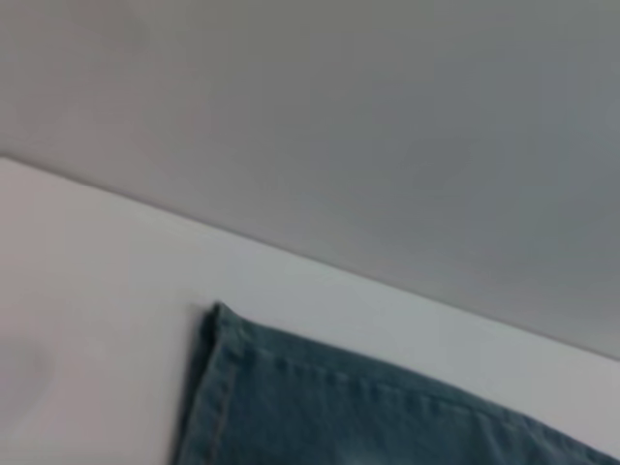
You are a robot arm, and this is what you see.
Prompt: At what distance from the camera does the spot at pixel (x=44, y=131) appear? Roughly is fine.
Response: 30 cm

Prompt: If I'm looking through this camera, how far away is the spot at pixel (x=273, y=442)? Roughly is fine.
Response: 30 cm

Prompt: What's the difference between how far the spot at pixel (x=616, y=338) is and how far the spot at pixel (x=269, y=314) is from the camera? Roughly is fine.
Response: 19 cm

